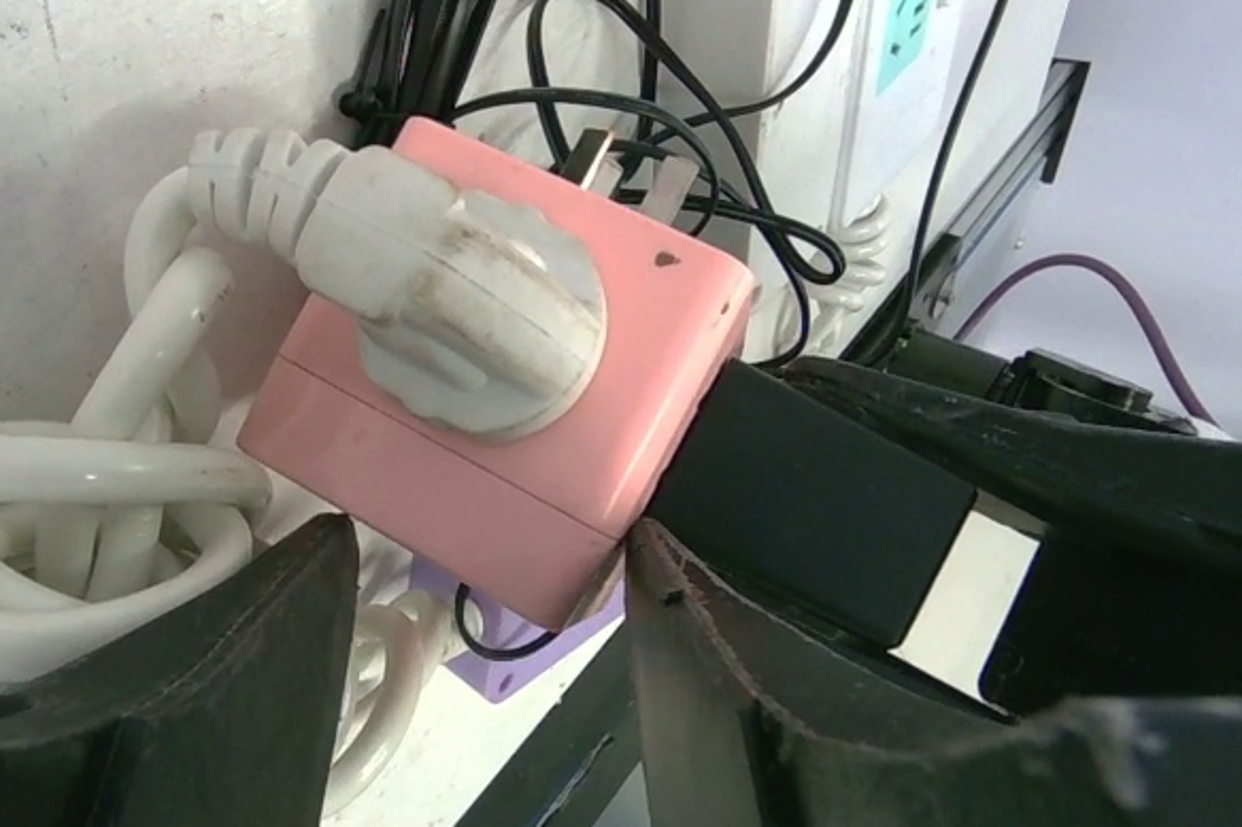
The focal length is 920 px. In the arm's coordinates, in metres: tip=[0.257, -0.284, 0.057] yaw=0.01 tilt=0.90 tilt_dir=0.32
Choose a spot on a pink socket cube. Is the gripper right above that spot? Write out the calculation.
Pink socket cube: at (517, 511)
Where the gripper would land: (284, 411)
Gap right in the image ≈ -0.008 m (measured parallel to the ground, though from here the point appears right of the landing spot)
Gap up in the image ≈ 0.018 m (measured parallel to the ground, though from here the point appears below the landing spot)
Image right, in the arm's axes = (cos(yaw), sin(yaw)) = (cos(0.01), sin(0.01)) = (1.000, 0.010)
Image up, in the arm's axes = (-sin(yaw), cos(yaw)) = (-0.010, 1.000)
Move = gap right · image right + gap up · image up = -0.008 · (1.000, 0.010) + 0.018 · (-0.010, 1.000) = (-0.008, 0.018) m
Goal = tip + move = (0.257, -0.284) + (-0.008, 0.018) = (0.249, -0.266) m
Distance to move = √((-0.008)² + 0.018²) = 0.01970 m
Lined up (within 0.02 m)? 0.01970 < 0.02, so yes
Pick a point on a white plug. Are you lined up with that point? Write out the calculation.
White plug: at (466, 283)
Where the gripper would land: (284, 411)
Gap right in the image ≈ -0.010 m (measured parallel to the ground, though from here the point appears right of the landing spot)
Gap up in the image ≈ 0.052 m
Image right, in the arm's axes = (cos(yaw), sin(yaw)) = (cos(0.01), sin(0.01)) = (1.000, 0.010)
Image up, in the arm's axes = (-sin(yaw), cos(yaw)) = (-0.010, 1.000)
Move = gap right · image right + gap up · image up = -0.010 · (1.000, 0.010) + 0.052 · (-0.010, 1.000) = (-0.011, 0.052) m
Goal = tip + move = (0.257, -0.284) + (-0.011, 0.052) = (0.246, -0.232) m
Distance to move = √((-0.011)² + 0.052²) = 0.053 m
Lined up (within 0.02 m)? 0.053 ≥ 0.02, so no
